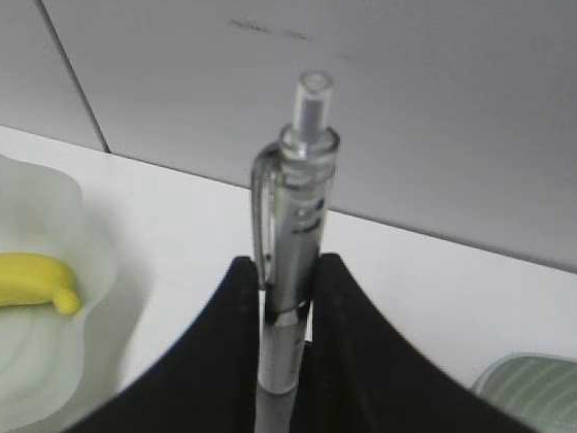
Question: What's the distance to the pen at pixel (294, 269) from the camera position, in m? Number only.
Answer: 0.111

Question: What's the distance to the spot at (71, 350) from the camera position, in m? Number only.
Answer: 0.304

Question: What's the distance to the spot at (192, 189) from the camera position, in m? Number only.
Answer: 0.402

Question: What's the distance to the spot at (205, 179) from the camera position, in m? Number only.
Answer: 0.407

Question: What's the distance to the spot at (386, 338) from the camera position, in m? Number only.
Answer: 0.084

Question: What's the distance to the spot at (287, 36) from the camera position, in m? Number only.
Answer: 0.269

